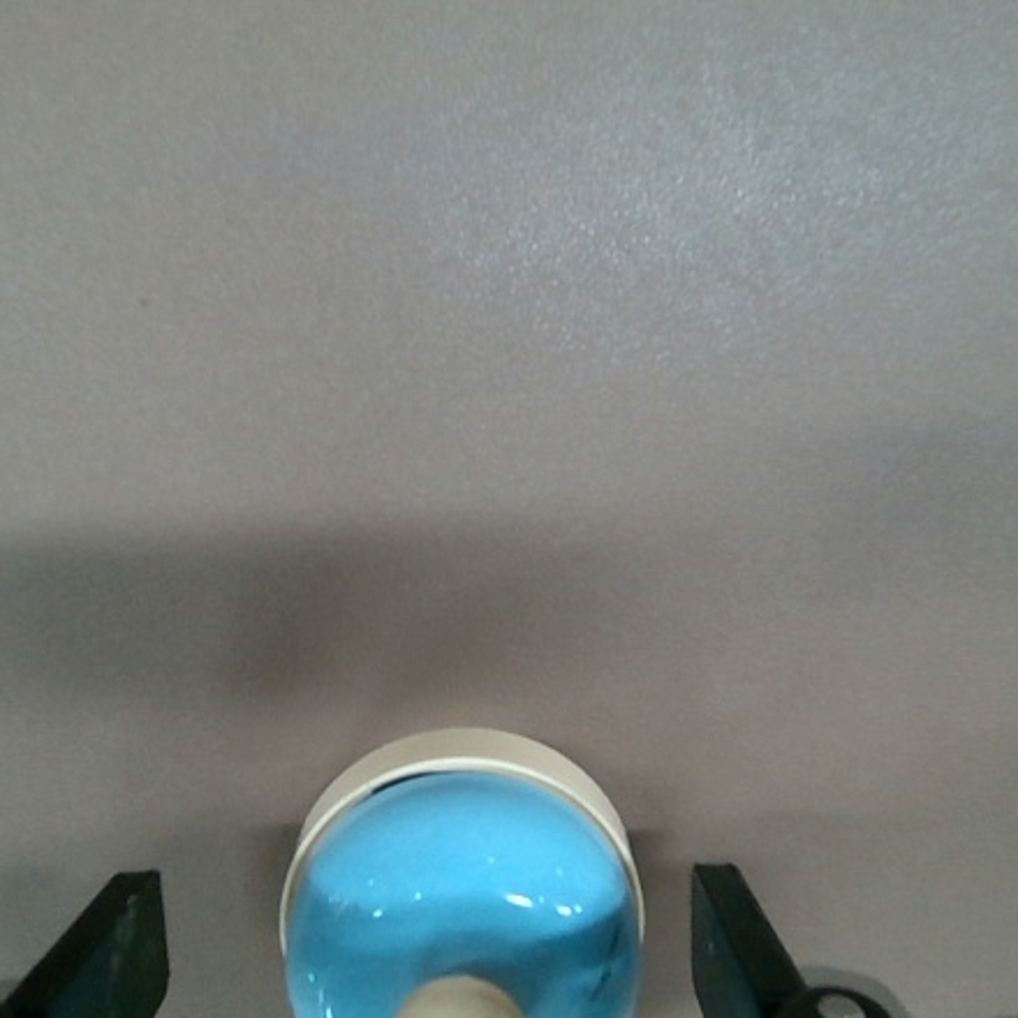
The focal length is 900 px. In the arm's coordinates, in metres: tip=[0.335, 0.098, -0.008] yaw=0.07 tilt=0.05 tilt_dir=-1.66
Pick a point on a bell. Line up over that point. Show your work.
Bell: pixel (461, 928)
Going straight down, the gripper lands at: (427, 884)
Gap right in the picture ≈ 0.008 m
Gap up in the picture ≈ 0.012 m, after correcting for the viewing angle (in raw pixels, the point is below the landing spot)
Picture right, in the arm's axes = (cos(yaw), sin(yaw)) = (cos(0.07), sin(0.07)) = (0.998, 0.070)
Picture up, in the arm's axes = (-sin(yaw), cos(yaw)) = (-0.070, 0.998)
Move = gap right × picture right + gap up × picture up = 0.008 × (0.998, 0.070) + 0.012 × (-0.070, 0.998) = (0.007, 0.013) m
Goal = tip + move = (0.335, 0.098) + (0.007, 0.013) = (0.342, 0.111) m
Length of the move = √(0.007² + 0.013²) = 0.015 m
Lined up to begin with (within 0.02 m)? 0.015 < 0.02, so yes
